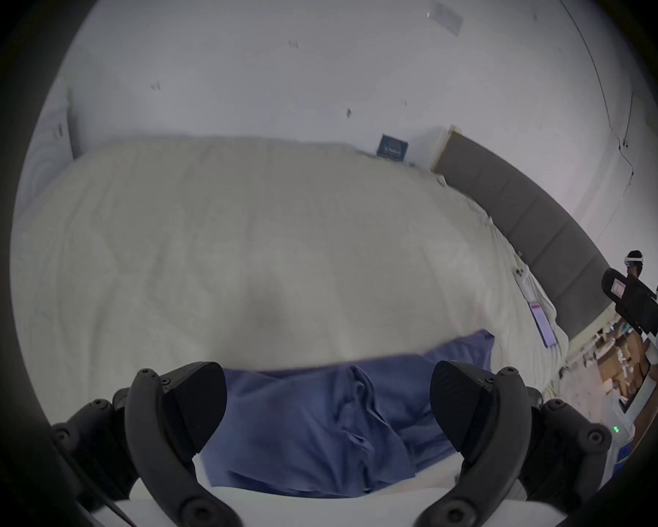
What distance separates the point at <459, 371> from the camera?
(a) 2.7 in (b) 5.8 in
a
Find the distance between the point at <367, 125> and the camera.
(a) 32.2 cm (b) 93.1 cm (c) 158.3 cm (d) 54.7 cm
b
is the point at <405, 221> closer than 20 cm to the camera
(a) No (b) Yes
a
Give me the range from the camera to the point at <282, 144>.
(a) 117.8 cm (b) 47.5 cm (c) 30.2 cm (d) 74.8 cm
d
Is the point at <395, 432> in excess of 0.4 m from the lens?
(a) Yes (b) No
b
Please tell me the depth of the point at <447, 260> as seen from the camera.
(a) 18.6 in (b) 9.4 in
a
